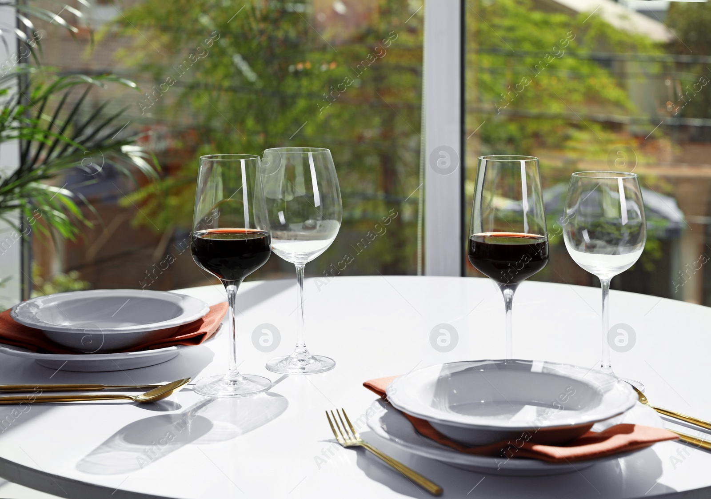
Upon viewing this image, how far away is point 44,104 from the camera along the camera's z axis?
7.08 ft

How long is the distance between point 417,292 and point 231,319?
52cm

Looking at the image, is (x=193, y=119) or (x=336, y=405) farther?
(x=193, y=119)

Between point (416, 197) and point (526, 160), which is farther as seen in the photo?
point (416, 197)

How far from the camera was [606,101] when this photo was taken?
3.23m

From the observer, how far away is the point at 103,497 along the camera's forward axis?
571 millimetres

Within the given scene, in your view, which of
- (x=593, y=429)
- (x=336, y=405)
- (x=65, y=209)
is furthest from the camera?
(x=65, y=209)

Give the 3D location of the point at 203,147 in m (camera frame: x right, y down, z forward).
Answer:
(-0.92, -0.62, 4.16)

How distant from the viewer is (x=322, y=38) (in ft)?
13.0

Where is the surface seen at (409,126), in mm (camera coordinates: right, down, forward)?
(318, -725, 4023)

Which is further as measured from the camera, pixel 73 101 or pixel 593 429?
pixel 73 101

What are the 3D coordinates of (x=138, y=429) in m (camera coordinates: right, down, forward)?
(-0.22, 0.18, 0.69)

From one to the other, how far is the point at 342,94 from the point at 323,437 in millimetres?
3517

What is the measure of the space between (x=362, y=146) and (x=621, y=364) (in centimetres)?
329

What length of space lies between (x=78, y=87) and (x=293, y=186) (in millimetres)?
3530

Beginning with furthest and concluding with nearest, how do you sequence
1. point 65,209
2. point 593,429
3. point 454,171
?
1. point 65,209
2. point 454,171
3. point 593,429

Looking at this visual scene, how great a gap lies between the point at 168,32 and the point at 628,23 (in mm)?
2536

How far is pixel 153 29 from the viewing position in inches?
159

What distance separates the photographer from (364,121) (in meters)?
4.05

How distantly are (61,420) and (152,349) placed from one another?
0.52 feet

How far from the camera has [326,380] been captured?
2.74 feet

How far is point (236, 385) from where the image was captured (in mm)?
801

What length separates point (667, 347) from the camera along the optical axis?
3.07 ft
